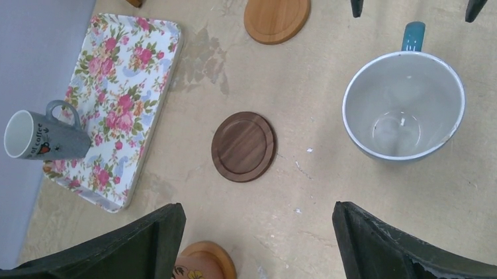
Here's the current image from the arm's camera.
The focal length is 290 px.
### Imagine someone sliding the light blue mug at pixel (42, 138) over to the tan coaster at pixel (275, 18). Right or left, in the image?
Right.

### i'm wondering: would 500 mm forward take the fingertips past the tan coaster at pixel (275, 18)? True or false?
True.

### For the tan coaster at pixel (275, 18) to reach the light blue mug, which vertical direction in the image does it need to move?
Down.

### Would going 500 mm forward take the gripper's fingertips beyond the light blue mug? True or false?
True.

